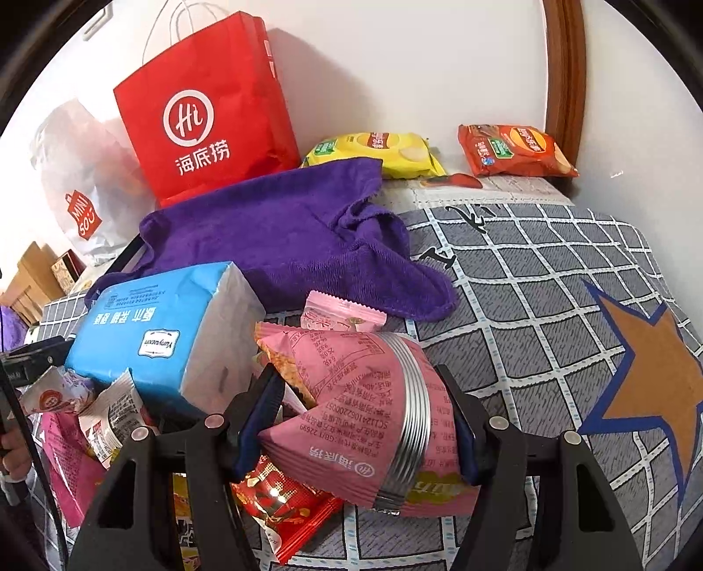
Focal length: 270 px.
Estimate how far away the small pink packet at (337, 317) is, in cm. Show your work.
Actual span: about 4.9 cm
Endpoints: (304, 308), (380, 329)
Span in the image = sqrt((380 - 304)^2 + (329 - 308)^2) = 79 px
Depth = focal length * actual span / span in the image = 270 * 4.9 / 79 = 16.7 cm
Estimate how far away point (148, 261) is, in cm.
26.9
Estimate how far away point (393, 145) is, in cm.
32.5
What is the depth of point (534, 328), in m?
0.143
